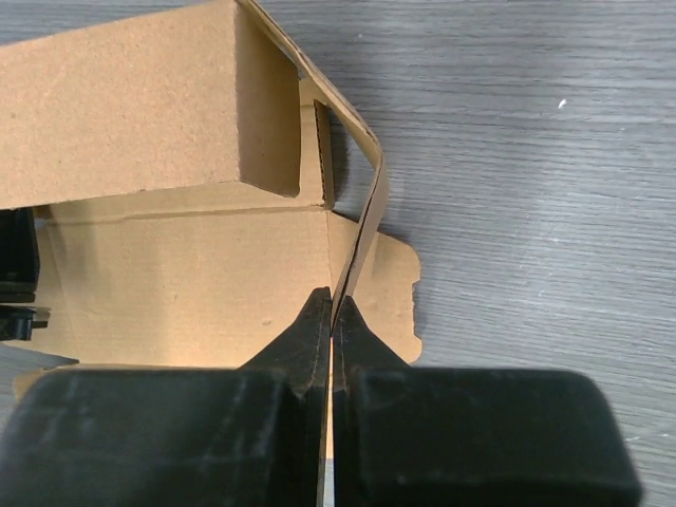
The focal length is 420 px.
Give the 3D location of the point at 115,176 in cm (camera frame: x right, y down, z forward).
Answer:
(-6.5, -2.2, 11.8)

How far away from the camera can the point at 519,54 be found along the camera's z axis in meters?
0.17

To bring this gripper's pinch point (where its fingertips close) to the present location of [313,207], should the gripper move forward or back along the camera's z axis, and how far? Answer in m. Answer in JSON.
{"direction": "forward", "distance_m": 0.053}

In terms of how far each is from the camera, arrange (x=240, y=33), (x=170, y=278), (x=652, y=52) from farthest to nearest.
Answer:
(x=170, y=278) → (x=652, y=52) → (x=240, y=33)

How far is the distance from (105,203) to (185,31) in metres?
0.15

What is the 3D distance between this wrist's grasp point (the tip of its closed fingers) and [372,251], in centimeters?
6.1

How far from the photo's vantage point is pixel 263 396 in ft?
0.12

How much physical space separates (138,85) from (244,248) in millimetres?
113

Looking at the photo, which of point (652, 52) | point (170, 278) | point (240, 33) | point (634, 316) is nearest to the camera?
point (240, 33)

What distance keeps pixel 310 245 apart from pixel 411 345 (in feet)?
0.24

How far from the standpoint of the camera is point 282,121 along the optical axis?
15.0 centimetres

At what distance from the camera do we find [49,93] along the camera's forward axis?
122 mm

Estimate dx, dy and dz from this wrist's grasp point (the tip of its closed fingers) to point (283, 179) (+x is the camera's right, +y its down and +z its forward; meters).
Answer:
(-0.018, -0.045, 0.004)

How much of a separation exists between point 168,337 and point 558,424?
247mm

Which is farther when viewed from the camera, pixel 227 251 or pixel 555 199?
pixel 227 251

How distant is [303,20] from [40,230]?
0.20m

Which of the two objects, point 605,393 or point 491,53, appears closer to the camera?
point 491,53

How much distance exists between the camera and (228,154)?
11.2cm

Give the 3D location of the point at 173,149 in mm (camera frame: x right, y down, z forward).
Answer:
(-46, -29, 115)

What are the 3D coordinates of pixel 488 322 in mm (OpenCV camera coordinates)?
(74, 34, 204)

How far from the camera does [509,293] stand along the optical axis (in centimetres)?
19.8

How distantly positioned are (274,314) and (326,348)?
0.445 feet

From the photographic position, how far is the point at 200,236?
22.4 centimetres

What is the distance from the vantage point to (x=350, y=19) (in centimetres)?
18.5

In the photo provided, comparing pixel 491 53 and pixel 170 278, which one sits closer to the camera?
pixel 491 53

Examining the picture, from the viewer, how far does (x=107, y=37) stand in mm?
117

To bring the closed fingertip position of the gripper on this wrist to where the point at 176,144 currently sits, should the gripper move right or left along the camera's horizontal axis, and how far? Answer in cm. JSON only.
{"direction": "left", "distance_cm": 4.3}
